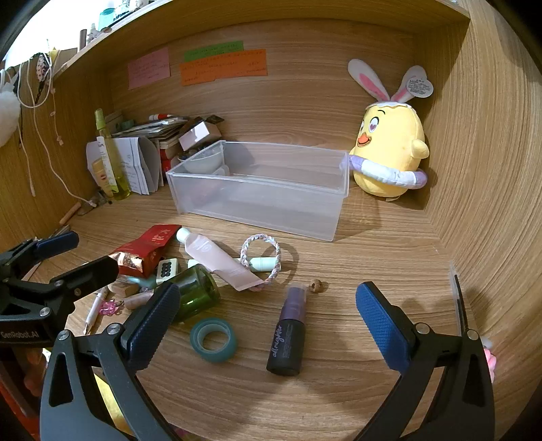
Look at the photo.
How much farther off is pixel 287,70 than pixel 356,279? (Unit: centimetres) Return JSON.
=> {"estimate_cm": 13.0}
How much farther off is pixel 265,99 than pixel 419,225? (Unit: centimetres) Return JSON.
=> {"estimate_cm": 11.3}
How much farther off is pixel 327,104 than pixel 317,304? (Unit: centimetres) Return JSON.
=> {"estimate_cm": 18.1}
